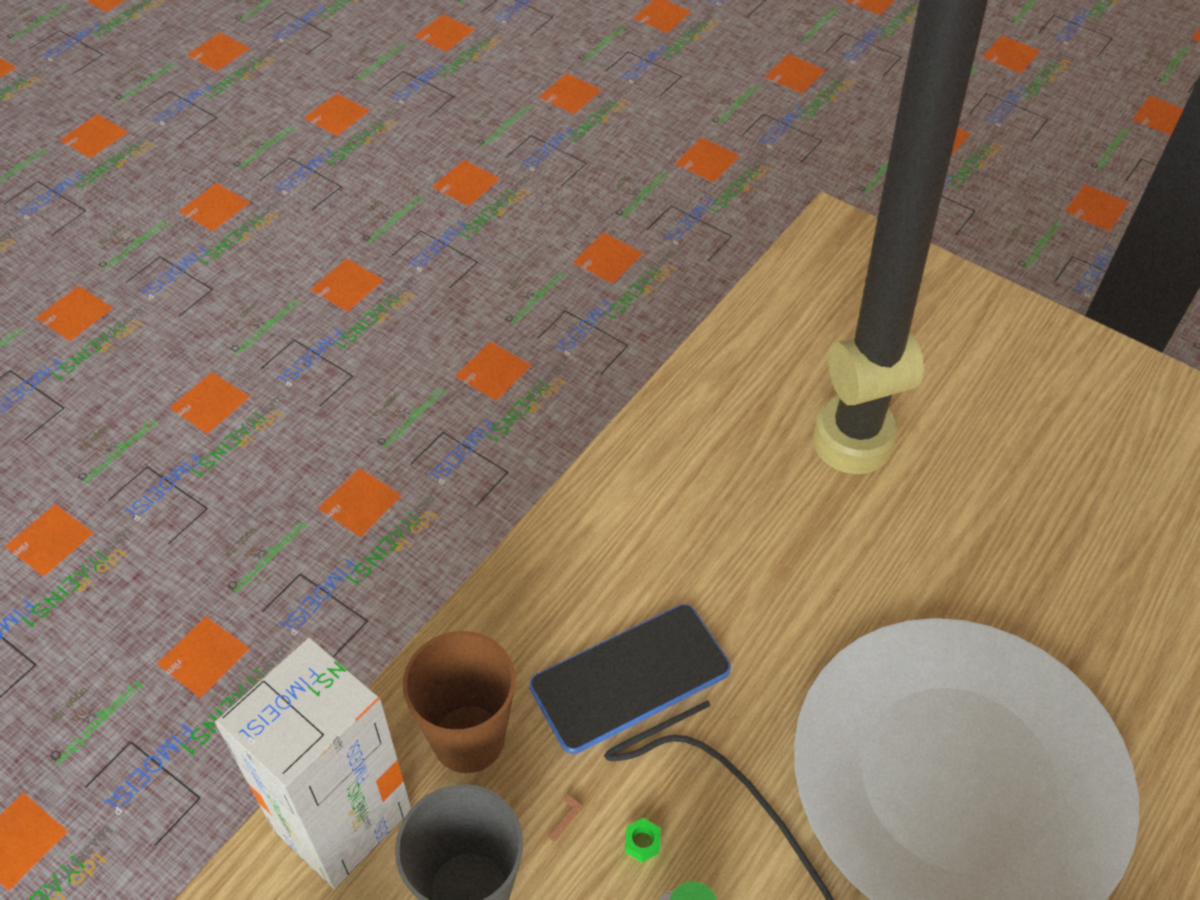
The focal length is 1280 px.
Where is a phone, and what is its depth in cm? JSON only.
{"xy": [629, 678], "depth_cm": 103.0}
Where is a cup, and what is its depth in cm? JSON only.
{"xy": [461, 698], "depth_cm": 100.8}
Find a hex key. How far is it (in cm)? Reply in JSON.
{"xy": [567, 817], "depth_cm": 96.4}
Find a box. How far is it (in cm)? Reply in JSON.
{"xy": [318, 760], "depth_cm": 79.1}
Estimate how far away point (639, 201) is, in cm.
237.8
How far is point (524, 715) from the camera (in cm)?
101.9
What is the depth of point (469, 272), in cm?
226.3
